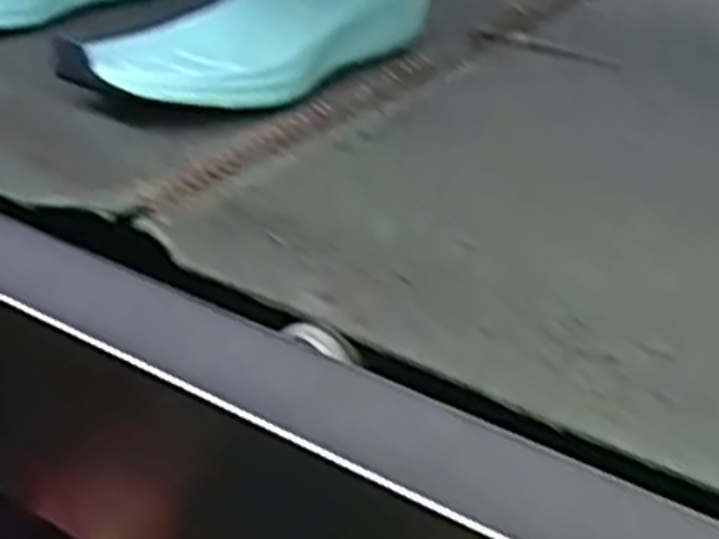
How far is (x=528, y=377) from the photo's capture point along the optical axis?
36.4 cm

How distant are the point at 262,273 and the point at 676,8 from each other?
433 mm

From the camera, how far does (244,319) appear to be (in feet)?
1.35

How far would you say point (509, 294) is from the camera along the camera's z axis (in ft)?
1.35

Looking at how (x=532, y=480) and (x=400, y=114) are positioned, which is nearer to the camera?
(x=532, y=480)

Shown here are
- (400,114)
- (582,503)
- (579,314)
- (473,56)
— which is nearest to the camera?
(582,503)

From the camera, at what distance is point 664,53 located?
66.7cm

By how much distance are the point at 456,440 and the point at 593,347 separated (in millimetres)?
68

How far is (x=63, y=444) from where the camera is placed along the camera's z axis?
0.72 m

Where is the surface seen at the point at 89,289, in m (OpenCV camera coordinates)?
(-0.101, 0.007, 0.440)

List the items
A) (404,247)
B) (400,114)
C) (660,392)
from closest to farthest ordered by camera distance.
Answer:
(660,392)
(404,247)
(400,114)

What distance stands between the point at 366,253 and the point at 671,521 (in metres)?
0.17

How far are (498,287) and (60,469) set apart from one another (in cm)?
40.9

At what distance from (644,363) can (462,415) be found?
0.07 meters

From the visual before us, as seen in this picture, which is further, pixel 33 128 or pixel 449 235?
pixel 33 128

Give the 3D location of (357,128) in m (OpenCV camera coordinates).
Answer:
(-0.001, -0.066, 0.544)

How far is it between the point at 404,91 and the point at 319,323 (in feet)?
0.72

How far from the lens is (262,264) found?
42.8 cm

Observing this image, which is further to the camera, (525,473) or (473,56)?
(473,56)

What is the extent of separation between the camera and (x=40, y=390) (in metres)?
0.69

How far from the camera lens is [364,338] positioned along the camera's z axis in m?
0.39

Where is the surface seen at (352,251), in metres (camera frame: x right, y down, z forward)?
(-0.003, -0.007, 0.438)

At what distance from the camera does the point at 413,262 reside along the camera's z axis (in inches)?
17.03
